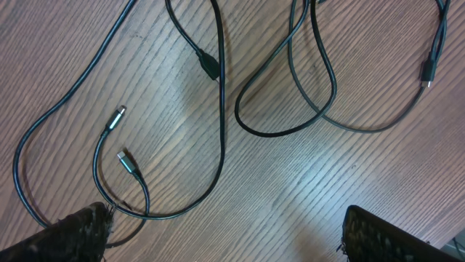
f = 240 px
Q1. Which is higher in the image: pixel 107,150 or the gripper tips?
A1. Pixel 107,150.

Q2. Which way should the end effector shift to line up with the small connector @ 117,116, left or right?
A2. Left.

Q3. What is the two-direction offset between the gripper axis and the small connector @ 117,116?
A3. 13 centimetres to the left / 3 centimetres down.

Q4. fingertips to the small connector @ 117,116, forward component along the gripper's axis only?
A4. 18 centimetres.

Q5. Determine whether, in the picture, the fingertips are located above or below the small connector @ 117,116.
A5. Below.

